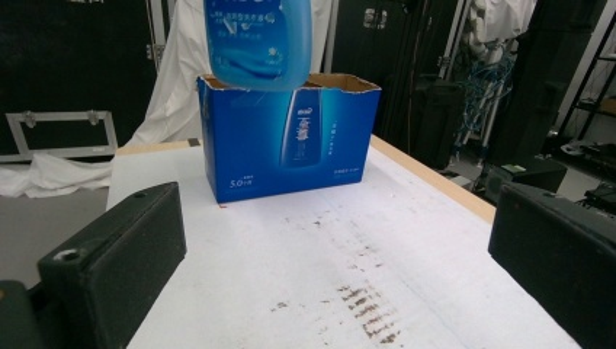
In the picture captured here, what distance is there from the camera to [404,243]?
16.02 inches

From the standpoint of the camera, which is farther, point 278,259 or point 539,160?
point 539,160

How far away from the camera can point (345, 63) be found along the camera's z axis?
1.898 meters

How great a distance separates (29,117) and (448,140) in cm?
246.9

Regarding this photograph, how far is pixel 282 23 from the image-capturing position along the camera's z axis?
0.219m

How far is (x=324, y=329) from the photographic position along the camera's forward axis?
0.287 metres

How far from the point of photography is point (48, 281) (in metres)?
0.054

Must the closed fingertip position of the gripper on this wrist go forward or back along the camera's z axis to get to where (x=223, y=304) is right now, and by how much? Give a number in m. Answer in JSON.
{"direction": "forward", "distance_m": 0.188}

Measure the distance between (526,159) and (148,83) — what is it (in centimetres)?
209.1

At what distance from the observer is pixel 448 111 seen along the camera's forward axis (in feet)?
6.620

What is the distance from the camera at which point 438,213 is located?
0.478 meters

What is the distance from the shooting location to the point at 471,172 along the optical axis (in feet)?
7.342

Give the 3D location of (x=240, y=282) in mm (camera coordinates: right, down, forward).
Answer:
(-69, 113, 326)

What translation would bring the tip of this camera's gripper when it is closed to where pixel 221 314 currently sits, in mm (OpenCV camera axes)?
(-88, 124, 179)

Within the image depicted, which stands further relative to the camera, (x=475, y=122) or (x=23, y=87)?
(x=475, y=122)

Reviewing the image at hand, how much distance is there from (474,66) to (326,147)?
2.333m

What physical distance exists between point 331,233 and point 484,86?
88.33 inches

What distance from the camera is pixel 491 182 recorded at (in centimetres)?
151.6

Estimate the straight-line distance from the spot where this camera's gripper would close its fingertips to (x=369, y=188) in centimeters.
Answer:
43.1

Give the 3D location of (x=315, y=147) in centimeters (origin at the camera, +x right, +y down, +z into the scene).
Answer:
(1.3, -4.0, 47.4)

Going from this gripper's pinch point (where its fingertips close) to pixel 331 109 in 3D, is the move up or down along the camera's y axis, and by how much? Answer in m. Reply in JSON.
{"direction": "up", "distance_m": 0.099}

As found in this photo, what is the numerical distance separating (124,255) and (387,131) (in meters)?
1.613

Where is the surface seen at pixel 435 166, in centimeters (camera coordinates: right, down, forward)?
(89.9, -5.3, 222.4)

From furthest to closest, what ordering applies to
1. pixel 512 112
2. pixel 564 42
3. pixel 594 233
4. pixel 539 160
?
1. pixel 512 112
2. pixel 564 42
3. pixel 539 160
4. pixel 594 233

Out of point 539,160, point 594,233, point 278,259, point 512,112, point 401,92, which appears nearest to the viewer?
point 594,233

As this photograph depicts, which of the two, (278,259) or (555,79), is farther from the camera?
(555,79)

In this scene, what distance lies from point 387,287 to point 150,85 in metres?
1.863
